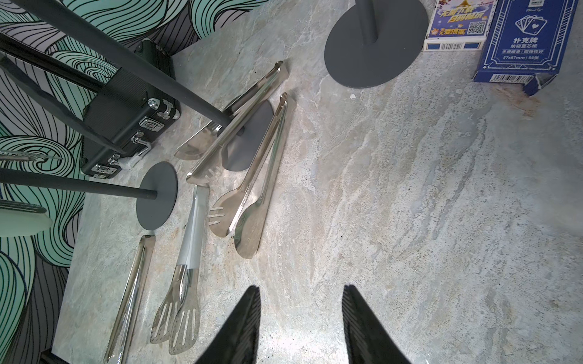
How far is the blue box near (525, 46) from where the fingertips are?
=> That's about 316 millimetres.
